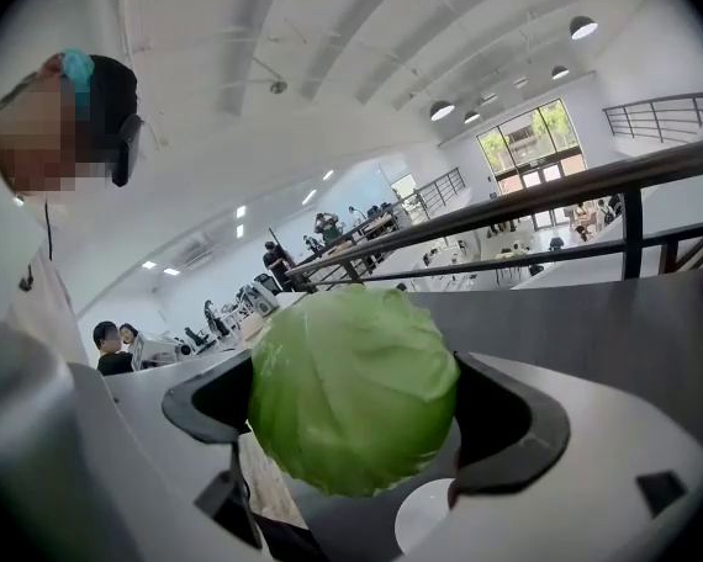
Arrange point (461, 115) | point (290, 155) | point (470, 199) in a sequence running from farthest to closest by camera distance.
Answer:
point (470, 199), point (461, 115), point (290, 155)

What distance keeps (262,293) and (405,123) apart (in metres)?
5.667

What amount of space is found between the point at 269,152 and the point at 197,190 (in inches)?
51.17

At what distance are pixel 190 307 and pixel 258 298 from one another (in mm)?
6542

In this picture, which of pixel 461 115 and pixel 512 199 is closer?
pixel 512 199

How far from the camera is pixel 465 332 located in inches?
18.71

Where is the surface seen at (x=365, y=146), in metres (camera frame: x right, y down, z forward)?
(0.329, -3.139, 3.715)

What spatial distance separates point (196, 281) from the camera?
238.94 inches

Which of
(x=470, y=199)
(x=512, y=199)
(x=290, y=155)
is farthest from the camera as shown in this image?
(x=470, y=199)

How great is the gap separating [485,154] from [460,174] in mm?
1141

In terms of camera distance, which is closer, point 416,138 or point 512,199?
point 512,199

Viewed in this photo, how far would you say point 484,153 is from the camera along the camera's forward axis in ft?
15.545

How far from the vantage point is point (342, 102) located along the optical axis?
2.870 metres

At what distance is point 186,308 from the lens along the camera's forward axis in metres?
5.875

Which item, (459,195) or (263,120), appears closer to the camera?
(263,120)

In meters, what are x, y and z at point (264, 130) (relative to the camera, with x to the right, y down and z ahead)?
(-1.433, -2.431, 2.326)

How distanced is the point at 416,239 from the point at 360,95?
169.44 inches

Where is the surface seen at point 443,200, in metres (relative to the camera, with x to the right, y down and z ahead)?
(2.851, -2.466, 5.105)

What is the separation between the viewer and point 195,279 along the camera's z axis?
238.17 inches

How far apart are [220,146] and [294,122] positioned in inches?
53.29

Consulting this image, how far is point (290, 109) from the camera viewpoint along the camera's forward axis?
2.385 m

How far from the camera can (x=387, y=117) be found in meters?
3.734

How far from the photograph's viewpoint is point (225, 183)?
231.2 centimetres
